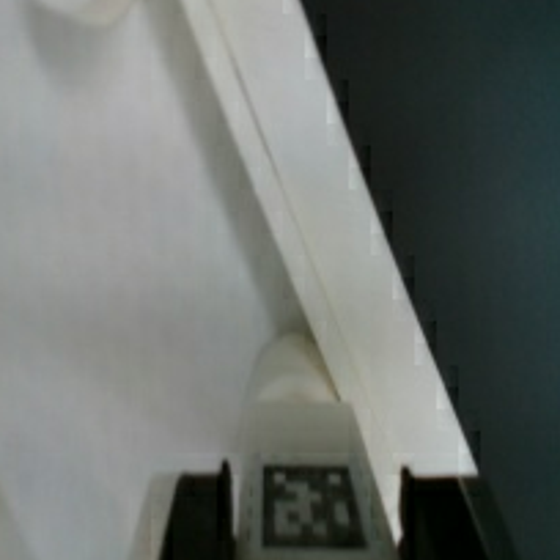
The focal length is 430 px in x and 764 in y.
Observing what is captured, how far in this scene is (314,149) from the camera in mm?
123

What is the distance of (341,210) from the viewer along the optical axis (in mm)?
125

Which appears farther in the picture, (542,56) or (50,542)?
(50,542)

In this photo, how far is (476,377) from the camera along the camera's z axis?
0.160 m

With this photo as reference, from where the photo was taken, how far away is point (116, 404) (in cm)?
16.1

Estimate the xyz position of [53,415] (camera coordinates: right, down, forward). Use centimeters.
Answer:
(-8.3, 2.8, 16.2)

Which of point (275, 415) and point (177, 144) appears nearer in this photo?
point (275, 415)

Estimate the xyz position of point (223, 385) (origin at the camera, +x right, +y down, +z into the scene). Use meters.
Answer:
(-0.021, 0.022, 0.158)

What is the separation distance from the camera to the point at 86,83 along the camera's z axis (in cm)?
14.8

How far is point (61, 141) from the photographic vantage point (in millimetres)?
150

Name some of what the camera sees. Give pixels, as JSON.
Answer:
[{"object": "leg", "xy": [311, 492]}]

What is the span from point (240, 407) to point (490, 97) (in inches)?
4.22

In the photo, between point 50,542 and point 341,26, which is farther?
point 50,542

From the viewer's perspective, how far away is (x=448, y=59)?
147 millimetres

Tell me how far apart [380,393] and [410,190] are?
0.150ft

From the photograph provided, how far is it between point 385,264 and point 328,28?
5.2 cm

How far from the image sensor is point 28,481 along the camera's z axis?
0.165 m

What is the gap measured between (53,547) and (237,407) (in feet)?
0.256
